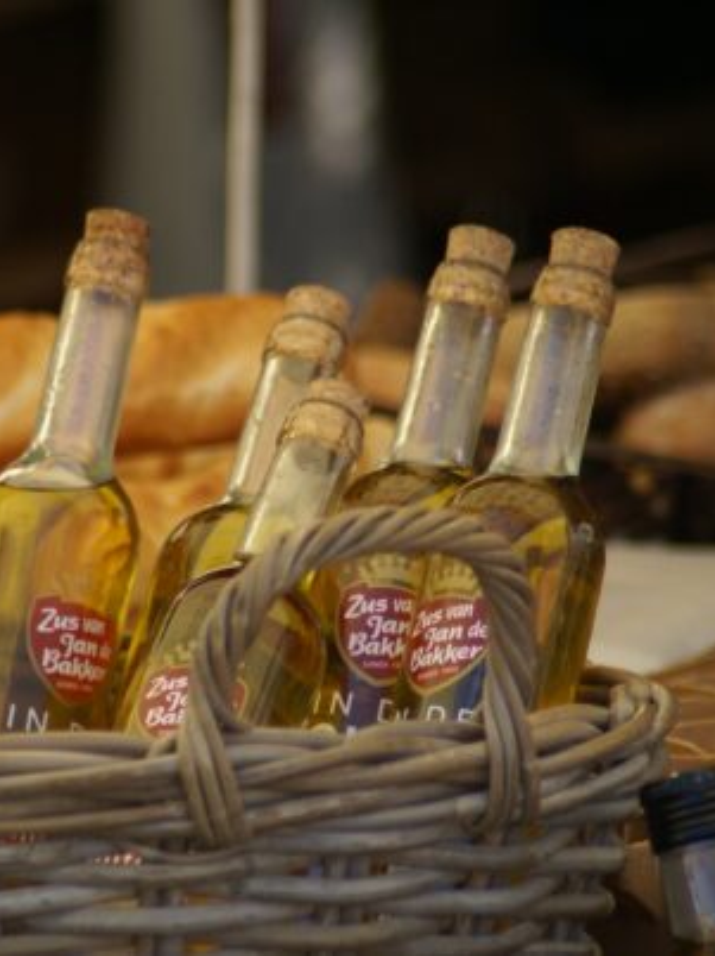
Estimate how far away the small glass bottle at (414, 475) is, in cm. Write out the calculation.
Edges: (491, 229), (331, 725)
Physical size ~ 17.9 cm
Apparent size = sqrt((491 - 331)**2 + (725 - 229)**2) = 521 px
Focal length ~ 14520 px
Distance = focal length * physical size / apparent size = 14520 * 17.9 / 521 = 498.9 cm
